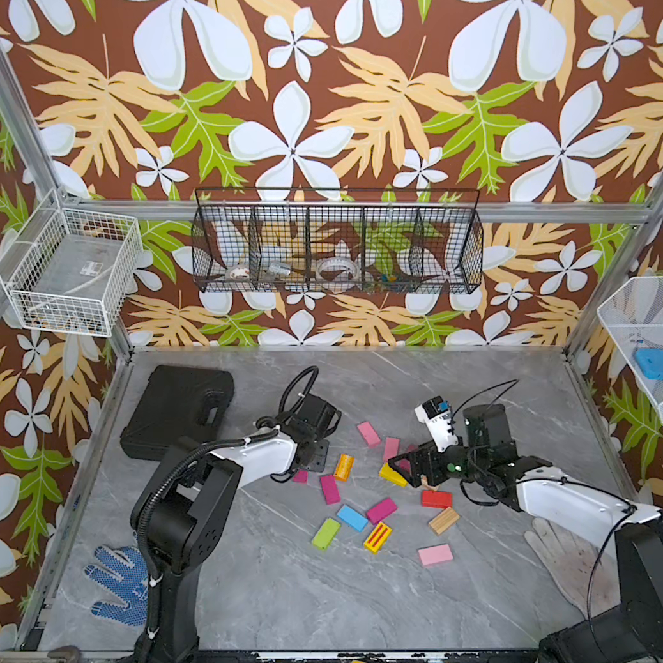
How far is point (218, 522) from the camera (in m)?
0.547
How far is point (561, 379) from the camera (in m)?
1.171
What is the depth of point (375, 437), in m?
1.043
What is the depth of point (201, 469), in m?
0.578
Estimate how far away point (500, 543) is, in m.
0.907
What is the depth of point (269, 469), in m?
0.680
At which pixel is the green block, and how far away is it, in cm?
(322, 539), 90.2 cm
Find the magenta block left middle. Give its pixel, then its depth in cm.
(329, 485), 98.2 cm
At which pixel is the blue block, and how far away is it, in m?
(356, 520), 0.922 m
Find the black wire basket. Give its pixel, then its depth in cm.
(310, 241), 98.7 cm
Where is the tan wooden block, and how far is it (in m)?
(448, 517), 0.928 m
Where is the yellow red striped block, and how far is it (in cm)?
(379, 536), 90.0 cm
